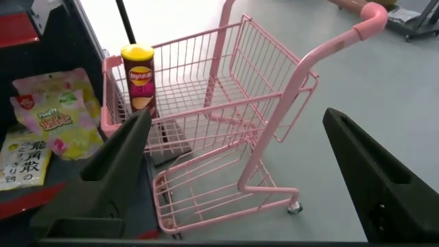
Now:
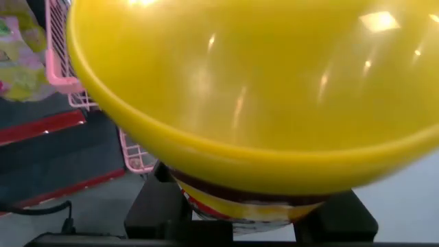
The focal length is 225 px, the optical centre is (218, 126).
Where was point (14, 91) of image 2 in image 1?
[70, 150]
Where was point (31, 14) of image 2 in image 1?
[91, 89]
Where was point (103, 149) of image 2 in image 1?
[138, 209]
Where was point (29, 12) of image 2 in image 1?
[90, 88]
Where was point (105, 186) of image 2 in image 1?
out of view
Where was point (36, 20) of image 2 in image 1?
[94, 93]
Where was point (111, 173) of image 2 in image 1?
[145, 234]
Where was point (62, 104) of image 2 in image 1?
hidden
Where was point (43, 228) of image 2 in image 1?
out of view
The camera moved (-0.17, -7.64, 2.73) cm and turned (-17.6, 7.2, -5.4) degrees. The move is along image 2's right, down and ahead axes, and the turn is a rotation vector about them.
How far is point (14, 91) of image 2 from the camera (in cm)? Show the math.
Same point in image 1: (70, 150)
Lens distortion: small
With the camera's turn undone = (70, 150) rotated by (17.6, -7.2, 5.4) degrees = (22, 62)
Parallax in y = 62 - 91 = -29 px
Pixels from centre = 62 - 126 = -64 px
Depth = (focal length * move down - pixels from centre * move ahead) / parallax = (225 * (-7.64) - (-64) * 2.73) / (-29) = (-1719 - (-174.72)) / (-29) = -1544.28 / (-29) = 53.3 cm
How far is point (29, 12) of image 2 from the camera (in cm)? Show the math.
Same point in image 1: (90, 88)
Lens distortion: small
With the camera's turn undone = (90, 88) rotated by (17.6, -7.2, 5.4) degrees = (39, -14)
Parallax in y = -14 - 12 = -26 px
Pixels from centre = -14 - 126 = -140 px
Depth = (focal length * move down - pixels from centre * move ahead) / parallax = (225 * (-7.64) - (-140) * 2.73) / (-26) = (-1719 - (-382.2)) / (-26) = -1336.8 / (-26) = 51.4 cm
